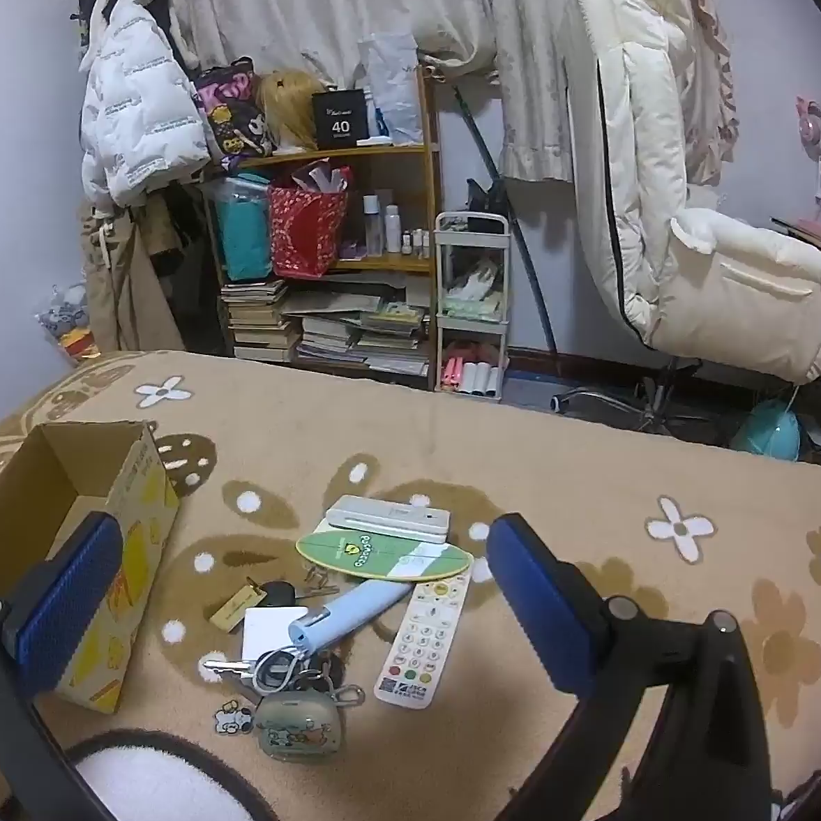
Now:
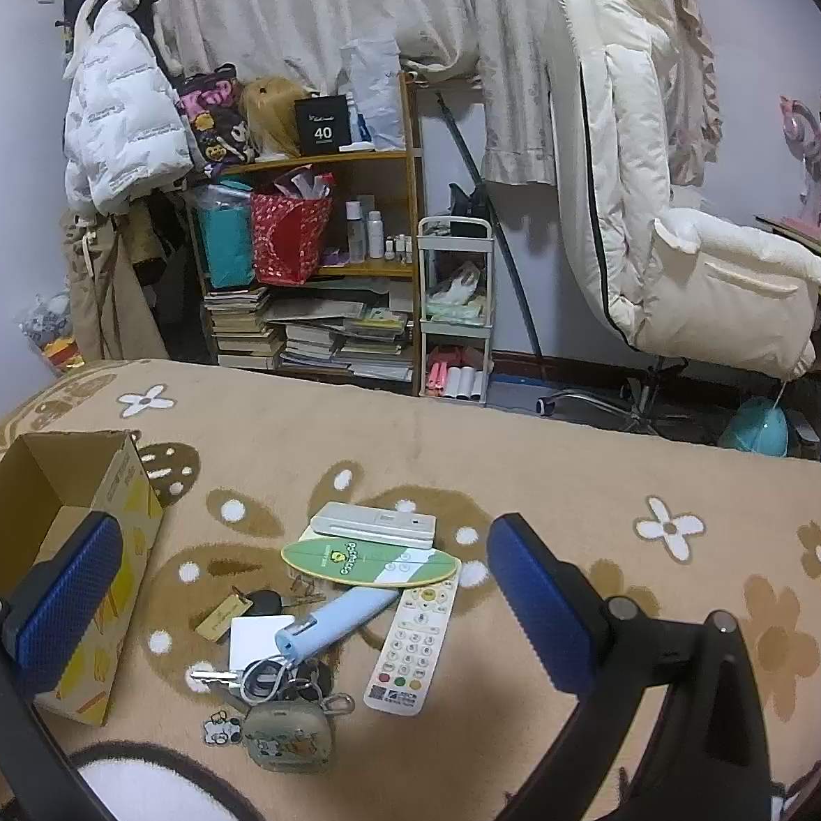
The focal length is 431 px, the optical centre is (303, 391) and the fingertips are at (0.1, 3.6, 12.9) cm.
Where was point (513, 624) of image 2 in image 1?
[515, 623]
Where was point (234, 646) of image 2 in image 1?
[248, 636]
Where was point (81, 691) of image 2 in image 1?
[94, 679]
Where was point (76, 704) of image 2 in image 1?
[89, 692]
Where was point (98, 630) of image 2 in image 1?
[113, 619]
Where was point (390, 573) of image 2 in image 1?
[403, 566]
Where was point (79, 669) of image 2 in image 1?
[92, 658]
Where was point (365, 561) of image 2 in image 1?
[379, 555]
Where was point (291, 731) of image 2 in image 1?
[301, 721]
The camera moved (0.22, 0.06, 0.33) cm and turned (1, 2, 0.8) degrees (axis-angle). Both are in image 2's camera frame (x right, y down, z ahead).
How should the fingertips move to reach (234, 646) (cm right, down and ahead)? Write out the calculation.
Match in image 1: (248, 636)
Lens distortion: too large to triangulate
Estimated depth ≈ 27.7 cm
Right of the camera ≈ -5.1 cm
Down from the camera ≈ 19.0 cm
Offset = (right, down, depth) - fingertips = (-5.1, 19.0, 27.7) - (0.1, 3.6, 12.9) = (-5.2, 15.4, 14.8) cm
If I closed now, would that point be between the fingertips? no
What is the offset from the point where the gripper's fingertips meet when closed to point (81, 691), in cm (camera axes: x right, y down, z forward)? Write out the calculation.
Match in image 1: (94, 679)
Lens distortion: too large to triangulate
Estimated depth ≈ 22.0 cm
Right of the camera ≈ -15.8 cm
Down from the camera ≈ 21.4 cm
Offset = (right, down, depth) - fingertips = (-15.8, 21.4, 22.0) - (0.1, 3.6, 12.9) = (-15.9, 17.8, 9.1) cm
If I closed now, would that point be between the fingertips? no
